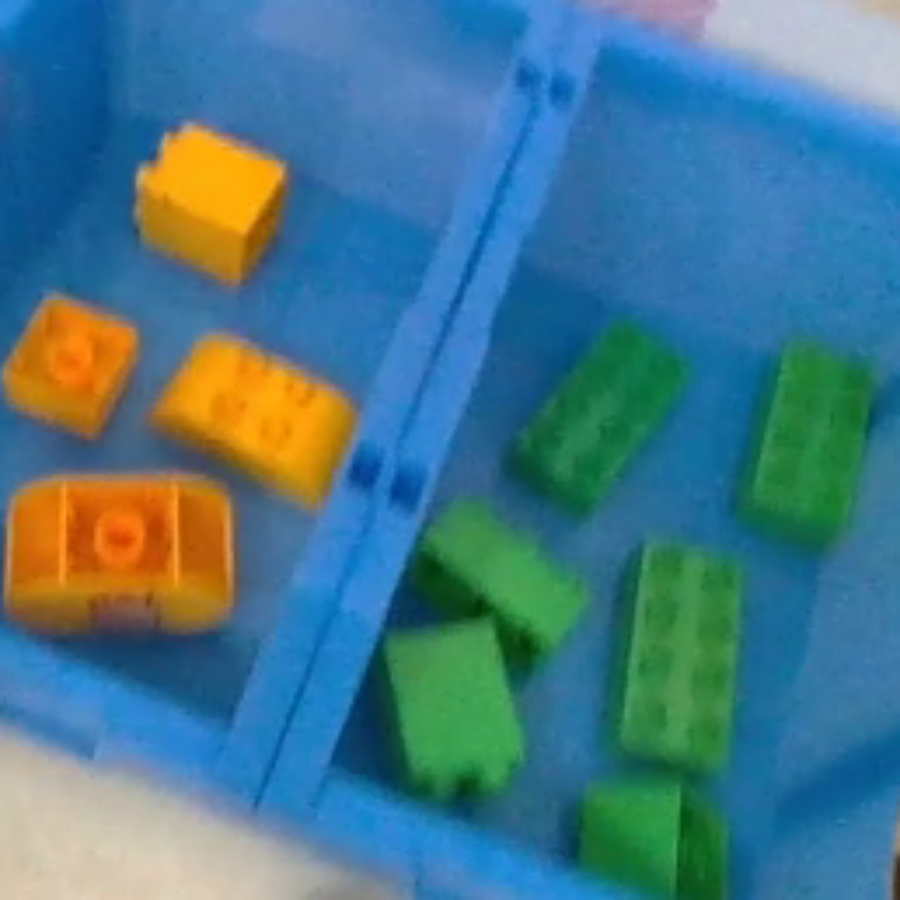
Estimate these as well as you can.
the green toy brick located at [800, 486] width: 1.3in
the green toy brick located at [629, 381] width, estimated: 1.2in
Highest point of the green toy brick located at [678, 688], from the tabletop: 1.1in
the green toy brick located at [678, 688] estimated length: 2.6in
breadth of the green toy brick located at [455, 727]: 1.4in
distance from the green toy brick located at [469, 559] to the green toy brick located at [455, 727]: 1.9in
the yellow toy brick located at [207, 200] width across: 1.8in
